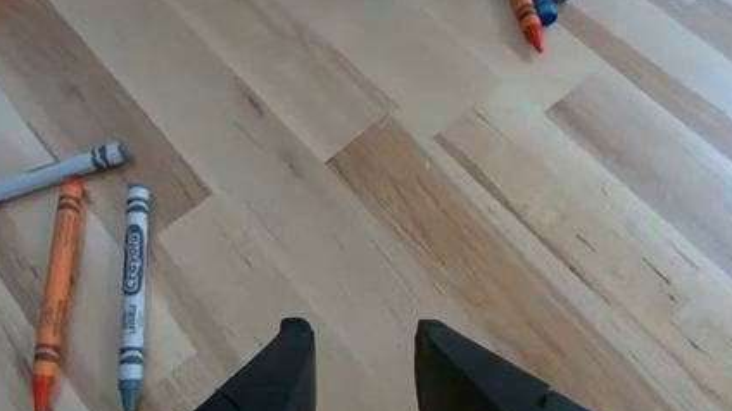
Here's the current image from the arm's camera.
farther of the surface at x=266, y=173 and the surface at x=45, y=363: The surface at x=266, y=173.
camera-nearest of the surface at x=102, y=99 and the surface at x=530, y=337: The surface at x=530, y=337.
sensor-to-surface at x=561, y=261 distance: 23cm.
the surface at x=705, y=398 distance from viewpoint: 21cm.
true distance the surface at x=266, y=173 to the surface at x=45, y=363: 11cm.
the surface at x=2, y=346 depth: 20cm.
